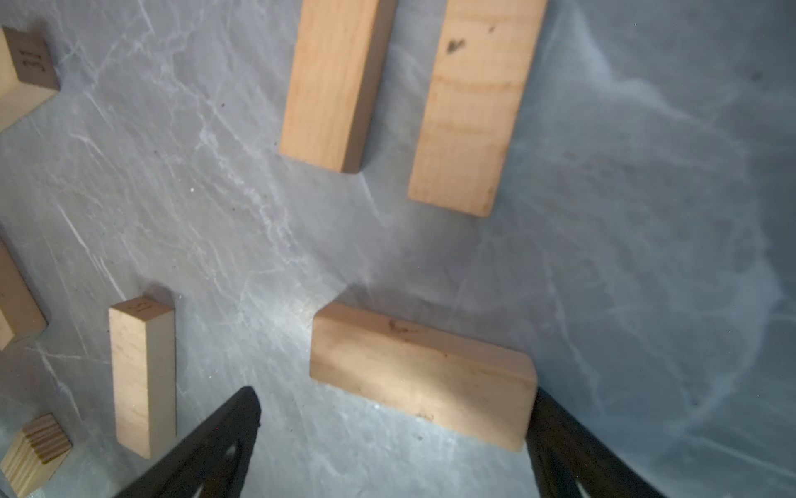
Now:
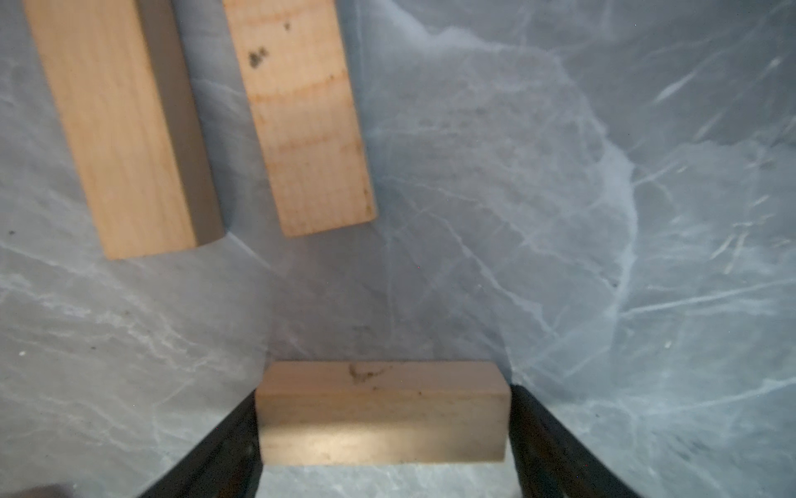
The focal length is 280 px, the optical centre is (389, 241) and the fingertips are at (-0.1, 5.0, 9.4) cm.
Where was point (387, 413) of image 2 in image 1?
[413, 364]
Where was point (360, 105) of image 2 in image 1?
[518, 116]
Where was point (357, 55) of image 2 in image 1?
[535, 73]
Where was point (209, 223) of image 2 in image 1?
[353, 158]
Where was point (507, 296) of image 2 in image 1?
[570, 349]
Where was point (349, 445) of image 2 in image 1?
[376, 384]
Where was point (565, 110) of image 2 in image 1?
[726, 205]
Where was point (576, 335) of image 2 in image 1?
[624, 425]
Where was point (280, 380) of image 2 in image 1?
[336, 312]
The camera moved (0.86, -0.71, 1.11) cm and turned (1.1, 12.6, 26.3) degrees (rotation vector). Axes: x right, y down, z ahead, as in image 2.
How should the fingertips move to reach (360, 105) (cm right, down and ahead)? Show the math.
In image 1: (518, 116)
Lens distortion: small, but non-square pixels can throw off triangulation
Depth ≈ 7.9 cm
Right of the camera ≈ -0.8 cm
Down from the camera ≈ -3.6 cm
From the fingertips = (right, down, depth) - fingertips = (-0.8, -3.6, 7.9) - (-0.1, 5.0, 9.4) = (-0.7, -8.6, -1.5) cm
Between the fingers? no
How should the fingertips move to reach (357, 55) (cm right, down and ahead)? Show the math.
In image 1: (535, 73)
Lens distortion: small, but non-square pixels can throw off triangulation
Depth ≈ 7.6 cm
Right of the camera ≈ -0.9 cm
Down from the camera ≈ -4.7 cm
From the fingertips = (right, down, depth) - fingertips = (-0.9, -4.7, 7.6) - (-0.1, 5.0, 9.4) = (-0.8, -9.7, -1.8) cm
Between the fingers? no
